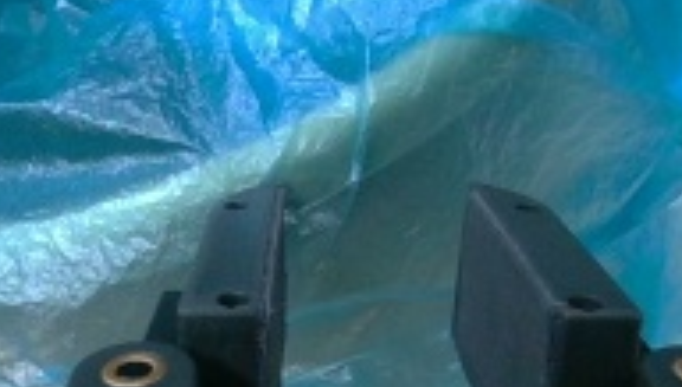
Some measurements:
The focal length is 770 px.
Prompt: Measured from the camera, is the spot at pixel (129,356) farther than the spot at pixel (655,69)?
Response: No.

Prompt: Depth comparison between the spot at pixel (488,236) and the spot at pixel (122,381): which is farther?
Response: The spot at pixel (488,236).

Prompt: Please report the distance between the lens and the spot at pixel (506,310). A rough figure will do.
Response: 9cm.

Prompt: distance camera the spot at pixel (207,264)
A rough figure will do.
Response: 8cm.

